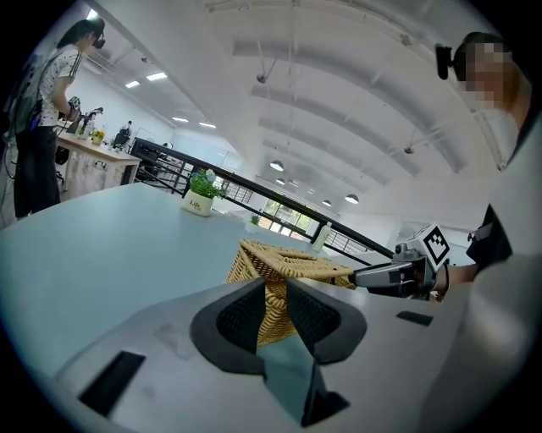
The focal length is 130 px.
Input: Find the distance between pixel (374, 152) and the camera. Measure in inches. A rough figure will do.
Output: 116
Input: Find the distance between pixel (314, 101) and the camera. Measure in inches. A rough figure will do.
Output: 100
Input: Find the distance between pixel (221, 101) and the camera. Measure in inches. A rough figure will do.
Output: 93
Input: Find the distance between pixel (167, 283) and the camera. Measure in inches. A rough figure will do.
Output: 6
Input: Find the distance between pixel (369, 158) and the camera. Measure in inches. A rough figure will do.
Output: 129
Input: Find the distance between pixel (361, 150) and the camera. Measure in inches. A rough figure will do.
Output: 126
